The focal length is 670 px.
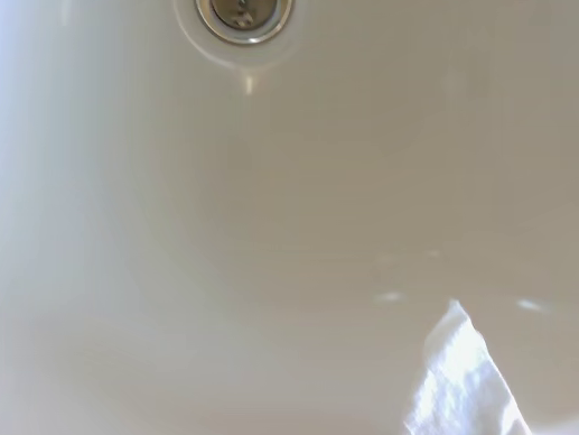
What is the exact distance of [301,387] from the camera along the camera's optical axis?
341 millimetres

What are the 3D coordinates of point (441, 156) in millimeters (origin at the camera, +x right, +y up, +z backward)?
(86, 35, -379)

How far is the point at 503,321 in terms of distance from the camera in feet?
1.160

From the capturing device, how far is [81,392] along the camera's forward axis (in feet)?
1.097

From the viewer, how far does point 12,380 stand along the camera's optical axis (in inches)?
13.06

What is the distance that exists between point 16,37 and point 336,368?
0.780 ft

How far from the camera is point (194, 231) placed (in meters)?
0.375

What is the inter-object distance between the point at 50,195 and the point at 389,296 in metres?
0.190

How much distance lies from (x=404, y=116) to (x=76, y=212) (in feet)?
0.619

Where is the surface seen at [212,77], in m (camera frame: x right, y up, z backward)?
(-0.043, 0.077, -0.374)

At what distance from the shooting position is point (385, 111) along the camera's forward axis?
1.250ft

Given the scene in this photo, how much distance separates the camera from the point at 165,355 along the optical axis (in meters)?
0.349

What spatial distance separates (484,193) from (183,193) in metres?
0.168

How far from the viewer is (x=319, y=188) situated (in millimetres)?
380

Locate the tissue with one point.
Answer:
[467, 414]
